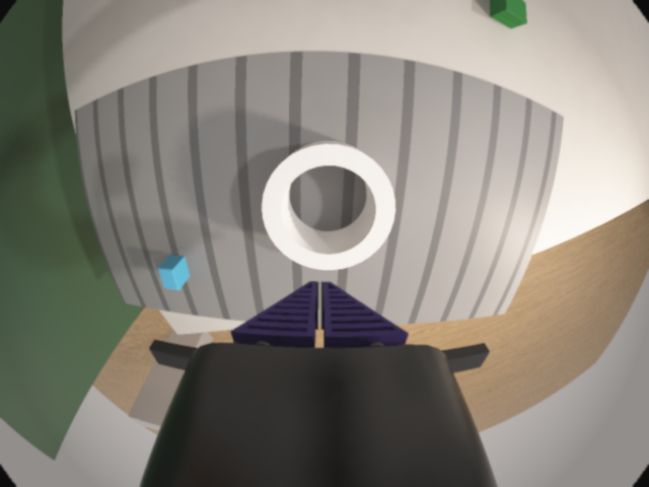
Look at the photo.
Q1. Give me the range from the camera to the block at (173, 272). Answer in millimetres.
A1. 240 mm.

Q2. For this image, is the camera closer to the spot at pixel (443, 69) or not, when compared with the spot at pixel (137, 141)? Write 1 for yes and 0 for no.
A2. 1

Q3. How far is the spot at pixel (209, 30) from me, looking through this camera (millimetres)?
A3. 154 mm.

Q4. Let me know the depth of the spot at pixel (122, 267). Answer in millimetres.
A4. 277 mm.

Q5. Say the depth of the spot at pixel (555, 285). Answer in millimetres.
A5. 1147 mm.

